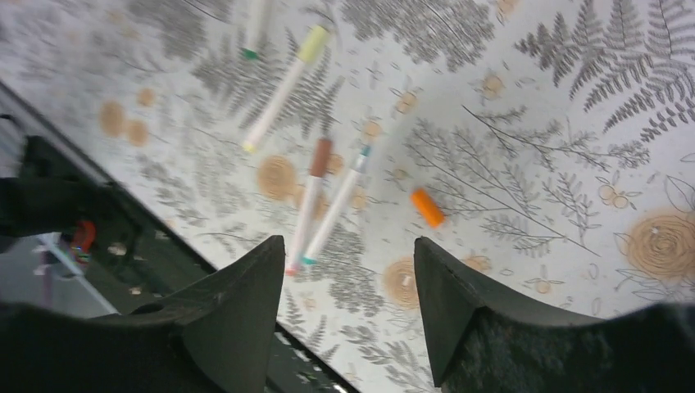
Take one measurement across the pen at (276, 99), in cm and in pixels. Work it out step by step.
Real span ~ 12.6 cm
Edges: (245, 149), (323, 29)
Span in pixels = sqrt((323 - 245)**2 + (149 - 29)**2) = 143 px
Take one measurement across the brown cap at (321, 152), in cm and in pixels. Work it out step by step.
Real span ~ 3.2 cm
Edges: (316, 176), (325, 138)
Span in pixels = sqrt((325 - 316)**2 + (176 - 138)**2) = 39 px
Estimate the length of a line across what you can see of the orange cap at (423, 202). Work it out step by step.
Real span ~ 3.1 cm
Edges: (414, 190), (439, 224)
Span in pixels = sqrt((439 - 414)**2 + (224 - 190)**2) = 42 px
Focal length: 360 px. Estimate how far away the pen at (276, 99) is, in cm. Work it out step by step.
Depth = focal length * real span / span in pixels = 360 * 12.6 / 143 = 31.7 cm
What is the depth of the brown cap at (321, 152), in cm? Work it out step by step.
Depth = focal length * real span / span in pixels = 360 * 3.2 / 39 = 29.5 cm
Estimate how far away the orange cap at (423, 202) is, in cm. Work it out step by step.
Depth = focal length * real span / span in pixels = 360 * 3.1 / 42 = 26.6 cm
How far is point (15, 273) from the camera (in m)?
0.458
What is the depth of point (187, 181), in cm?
35.5
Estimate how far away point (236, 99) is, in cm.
32.6
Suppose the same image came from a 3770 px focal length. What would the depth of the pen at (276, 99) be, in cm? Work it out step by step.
Depth = focal length * real span / span in pixels = 3770 * 12.6 / 143 = 332.2 cm
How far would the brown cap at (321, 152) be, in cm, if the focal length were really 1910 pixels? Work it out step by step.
Depth = focal length * real span / span in pixels = 1910 * 3.2 / 39 = 156.7 cm
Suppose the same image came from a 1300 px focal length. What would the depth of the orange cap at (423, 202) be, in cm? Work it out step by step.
Depth = focal length * real span / span in pixels = 1300 * 3.1 / 42 = 96.0 cm
